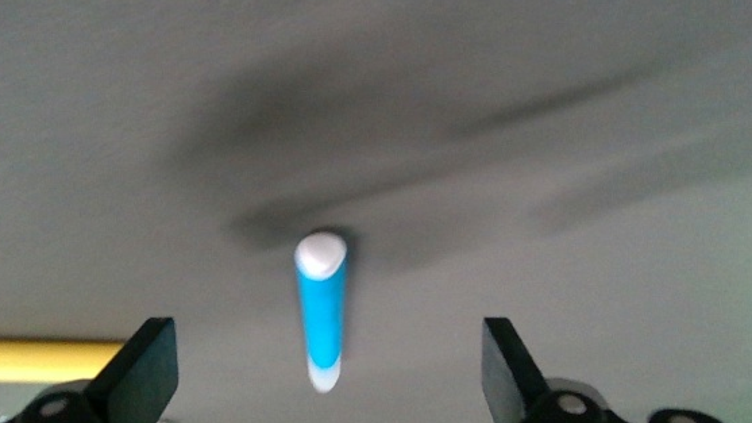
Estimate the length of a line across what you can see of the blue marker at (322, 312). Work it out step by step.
True span ≈ 1.4 cm
Endpoints: (301, 312), (342, 312)
Apparent span = 342 - 301 = 41 px
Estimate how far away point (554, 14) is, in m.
0.103
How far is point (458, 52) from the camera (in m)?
0.109
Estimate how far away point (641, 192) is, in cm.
15.5
